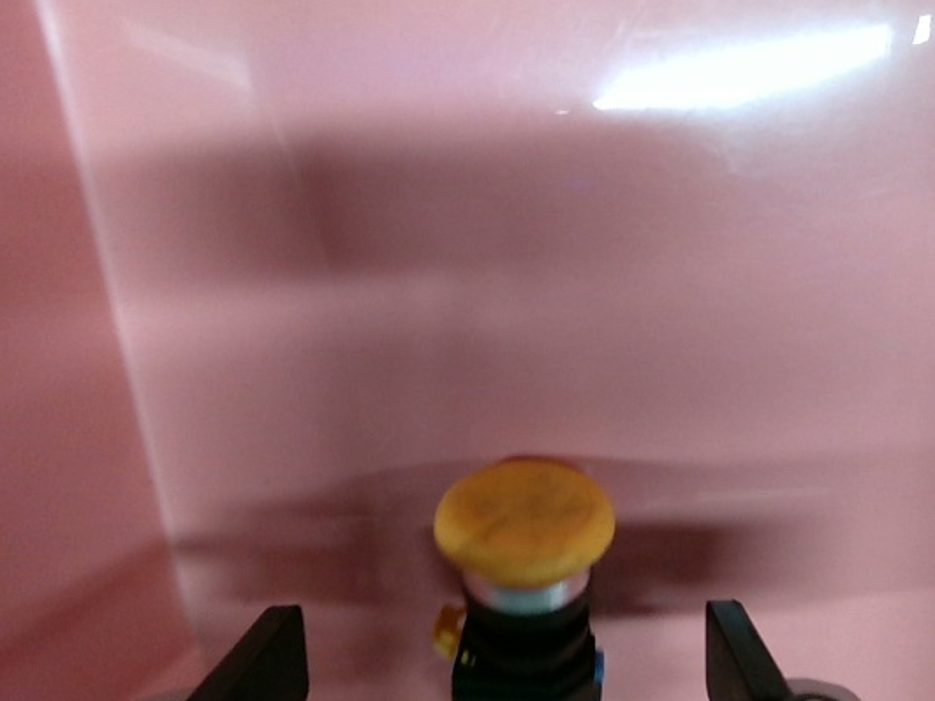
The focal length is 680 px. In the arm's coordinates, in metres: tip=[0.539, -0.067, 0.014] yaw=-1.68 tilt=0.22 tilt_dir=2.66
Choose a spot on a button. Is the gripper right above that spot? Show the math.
Button: pixel (523, 516)
Going straight down, the gripper lands at: (507, 619)
Offset right in the picture: about 0.003 m
Offset up in the picture: about 0.025 m
Picture right, in the arm's axes = (cos(yaw), sin(yaw)) = (cos(-1.68), sin(-1.68)) = (-0.109, -0.994)
Picture up, in the arm's axes = (-sin(yaw), cos(yaw)) = (0.994, -0.109)
Move = offset right * picture right + offset up * picture up = 0.003 * (-0.109, -0.994) + 0.025 * (0.994, -0.109) = (0.025, -0.006) m
Goal = tip + move = (0.539, -0.067) + (0.025, -0.006) = (0.564, -0.073) m
Distance to move = sqrt(0.025^2 + (-0.006)^2) = 0.026 m
Lined up (within 0.02 m)? 0.026 >= 0.02, so no
